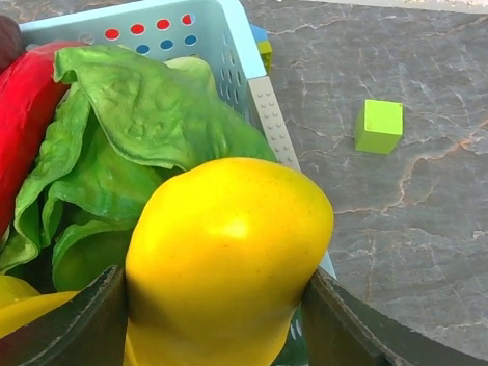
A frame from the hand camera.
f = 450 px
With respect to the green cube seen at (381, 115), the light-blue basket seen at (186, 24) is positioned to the left in the frame.
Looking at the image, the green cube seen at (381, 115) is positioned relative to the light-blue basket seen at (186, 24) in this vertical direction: down.
